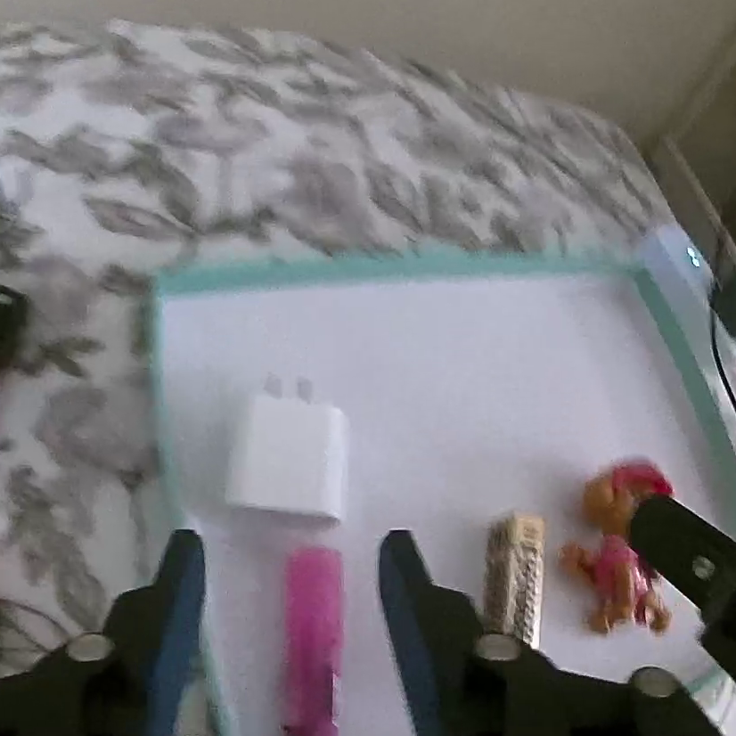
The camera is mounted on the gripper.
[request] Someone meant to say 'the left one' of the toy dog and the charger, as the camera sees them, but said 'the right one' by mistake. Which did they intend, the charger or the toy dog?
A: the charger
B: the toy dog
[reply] A
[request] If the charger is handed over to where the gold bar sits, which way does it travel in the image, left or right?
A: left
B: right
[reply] B
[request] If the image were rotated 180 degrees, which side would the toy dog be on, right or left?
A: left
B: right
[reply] A
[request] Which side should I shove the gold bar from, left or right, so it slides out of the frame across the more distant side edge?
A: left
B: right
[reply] B
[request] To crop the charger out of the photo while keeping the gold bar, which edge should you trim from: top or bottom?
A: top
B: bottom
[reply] A
